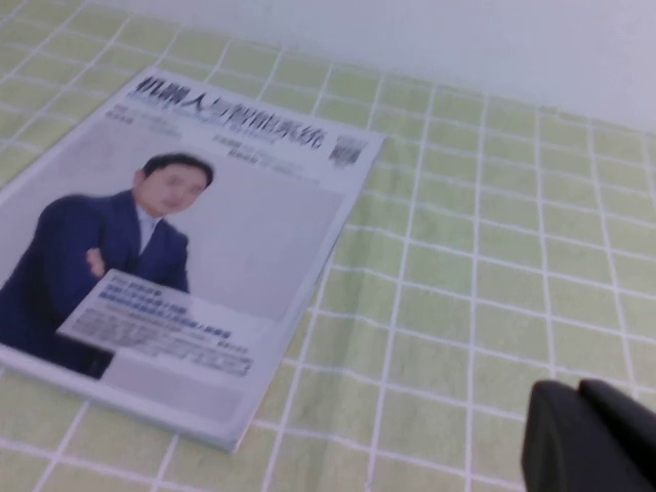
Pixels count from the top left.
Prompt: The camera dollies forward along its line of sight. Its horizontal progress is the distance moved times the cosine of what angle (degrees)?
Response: 44 degrees.

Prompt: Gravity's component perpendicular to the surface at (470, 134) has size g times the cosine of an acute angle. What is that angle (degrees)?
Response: 0 degrees.

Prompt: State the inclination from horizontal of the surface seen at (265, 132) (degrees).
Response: 0 degrees.

